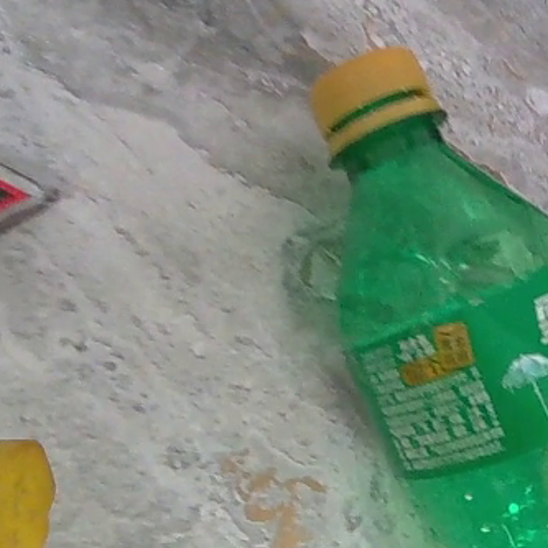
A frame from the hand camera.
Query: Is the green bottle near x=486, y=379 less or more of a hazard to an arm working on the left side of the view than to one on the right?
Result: less
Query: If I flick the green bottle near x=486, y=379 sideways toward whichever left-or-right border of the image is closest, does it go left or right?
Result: right
